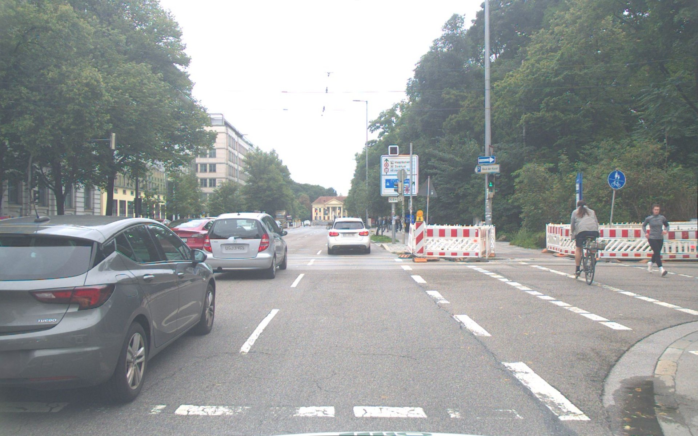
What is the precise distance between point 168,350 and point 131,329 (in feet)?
3.43

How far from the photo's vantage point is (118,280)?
454 centimetres

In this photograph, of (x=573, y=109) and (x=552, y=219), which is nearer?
(x=552, y=219)

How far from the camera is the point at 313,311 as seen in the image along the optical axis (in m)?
9.52

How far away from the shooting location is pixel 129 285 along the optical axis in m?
4.73

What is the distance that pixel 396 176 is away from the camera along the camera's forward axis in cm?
3664

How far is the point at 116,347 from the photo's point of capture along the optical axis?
174 inches

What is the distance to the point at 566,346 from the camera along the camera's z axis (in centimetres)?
713

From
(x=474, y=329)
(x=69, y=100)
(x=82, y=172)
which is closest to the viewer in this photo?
(x=474, y=329)

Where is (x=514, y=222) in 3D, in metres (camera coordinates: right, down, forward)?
(10.40, 0.49, 38.16)

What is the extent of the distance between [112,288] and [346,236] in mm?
18812

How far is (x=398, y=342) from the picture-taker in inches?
281

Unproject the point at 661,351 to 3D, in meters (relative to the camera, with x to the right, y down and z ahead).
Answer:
(3.63, 1.55, 6.95)

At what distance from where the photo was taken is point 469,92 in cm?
5005

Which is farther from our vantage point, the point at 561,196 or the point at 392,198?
the point at 392,198

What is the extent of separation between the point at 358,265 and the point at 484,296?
7.50m

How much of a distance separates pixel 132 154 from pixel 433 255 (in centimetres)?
2395

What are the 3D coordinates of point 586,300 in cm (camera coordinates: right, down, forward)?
(429, 152, 1085)

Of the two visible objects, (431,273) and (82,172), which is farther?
(82,172)

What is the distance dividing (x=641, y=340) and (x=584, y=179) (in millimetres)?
19897

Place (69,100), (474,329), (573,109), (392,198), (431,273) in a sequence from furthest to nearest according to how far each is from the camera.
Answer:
(392,198) → (573,109) → (69,100) → (431,273) → (474,329)

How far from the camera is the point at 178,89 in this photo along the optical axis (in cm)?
4169

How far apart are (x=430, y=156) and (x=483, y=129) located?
14.2 feet
